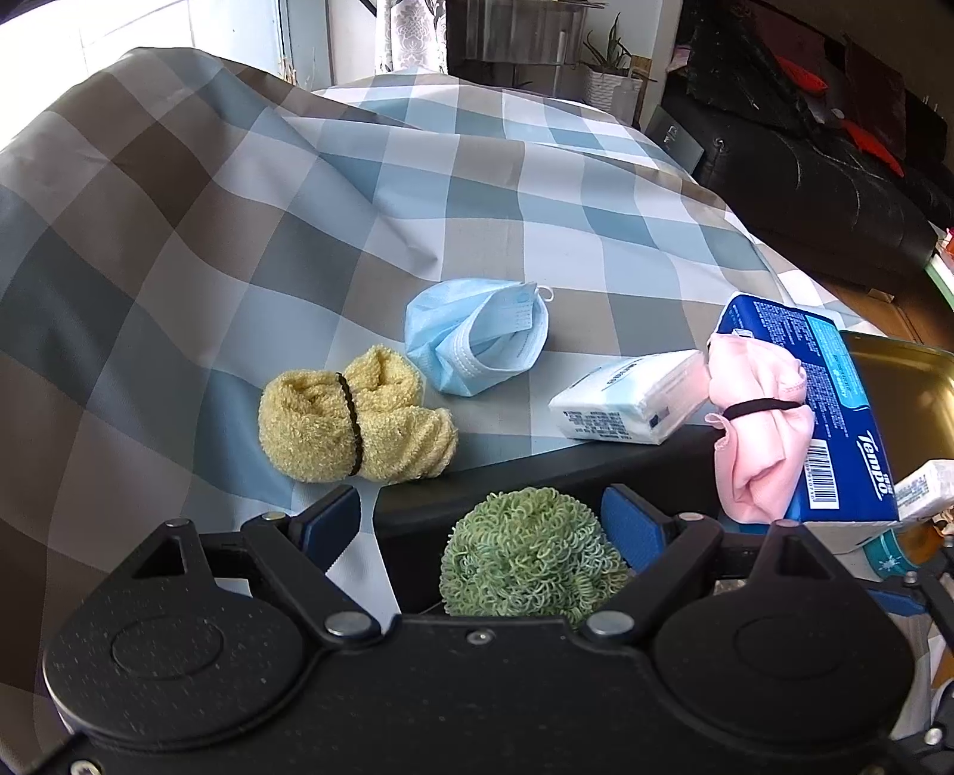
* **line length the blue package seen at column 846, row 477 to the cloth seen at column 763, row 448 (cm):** 7
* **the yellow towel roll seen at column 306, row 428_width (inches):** 2
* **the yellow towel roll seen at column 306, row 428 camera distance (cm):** 18
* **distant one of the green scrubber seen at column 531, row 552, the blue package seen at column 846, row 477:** blue package
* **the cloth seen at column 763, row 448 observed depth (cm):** 16
